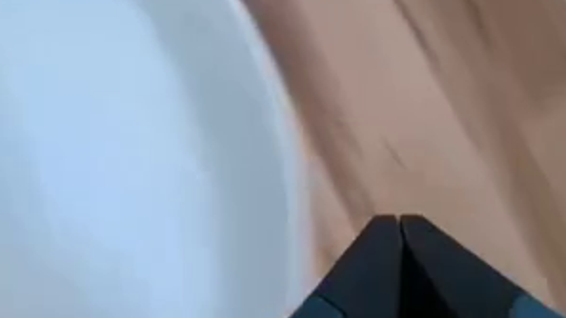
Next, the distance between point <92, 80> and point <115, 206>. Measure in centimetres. My estimate is 4.3cm.
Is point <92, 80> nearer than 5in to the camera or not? no
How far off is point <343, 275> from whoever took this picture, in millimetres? Somewhere near 81mm.
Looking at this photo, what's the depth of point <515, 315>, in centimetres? About 6.8cm.
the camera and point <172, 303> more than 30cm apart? no
